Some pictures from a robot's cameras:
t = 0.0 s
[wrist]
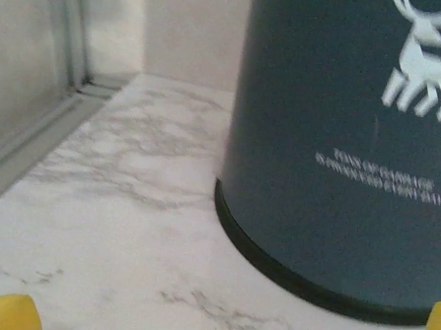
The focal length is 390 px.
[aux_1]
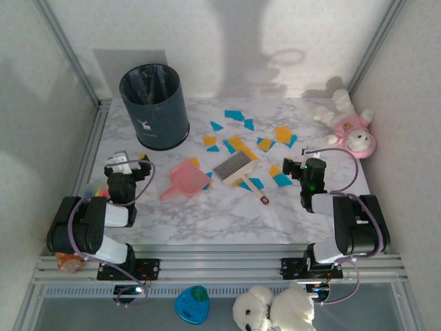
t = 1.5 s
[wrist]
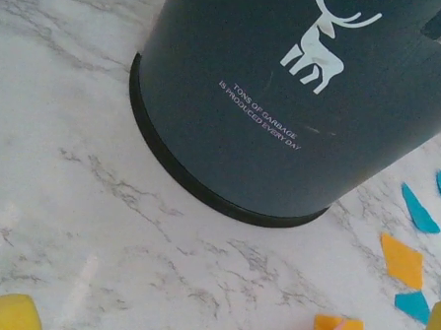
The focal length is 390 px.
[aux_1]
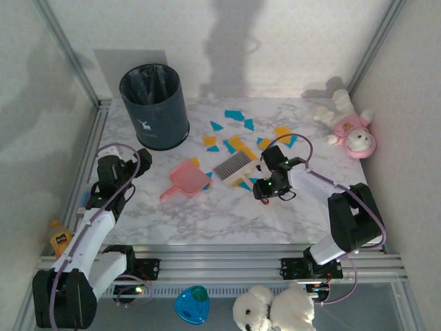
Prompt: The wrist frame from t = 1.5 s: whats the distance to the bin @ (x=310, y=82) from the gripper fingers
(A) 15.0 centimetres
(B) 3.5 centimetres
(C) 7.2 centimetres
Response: (A) 15.0 centimetres

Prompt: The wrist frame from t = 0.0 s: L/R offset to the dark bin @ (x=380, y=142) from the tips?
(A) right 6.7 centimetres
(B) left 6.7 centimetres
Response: (A) right 6.7 centimetres

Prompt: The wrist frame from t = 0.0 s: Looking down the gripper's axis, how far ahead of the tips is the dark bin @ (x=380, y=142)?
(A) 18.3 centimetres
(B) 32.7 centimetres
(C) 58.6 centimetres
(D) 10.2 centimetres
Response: (D) 10.2 centimetres

